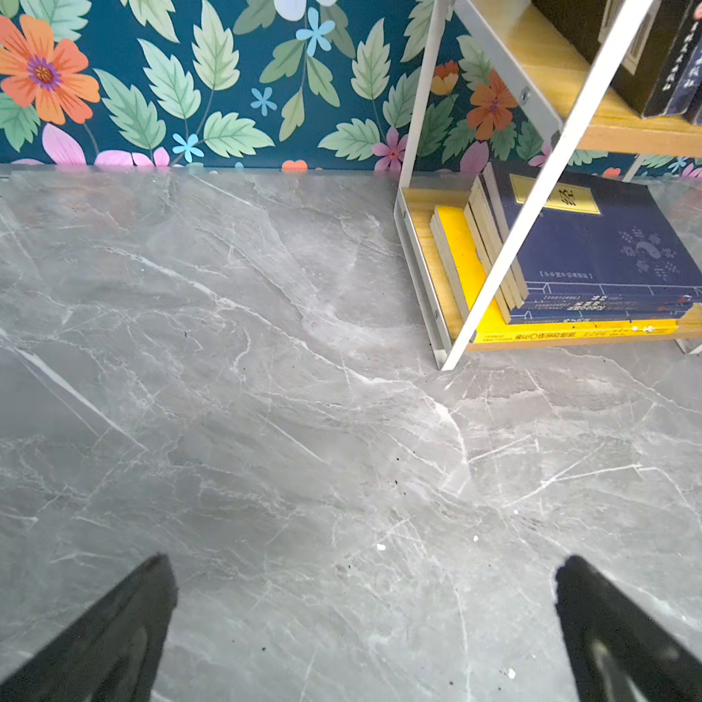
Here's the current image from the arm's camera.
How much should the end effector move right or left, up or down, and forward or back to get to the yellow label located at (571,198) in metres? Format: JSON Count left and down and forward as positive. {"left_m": -0.186, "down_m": -0.044, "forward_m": 0.324}
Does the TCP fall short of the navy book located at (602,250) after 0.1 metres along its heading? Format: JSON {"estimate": true}
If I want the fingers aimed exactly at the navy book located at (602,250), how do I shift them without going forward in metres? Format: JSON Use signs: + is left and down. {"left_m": -0.202, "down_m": -0.009}
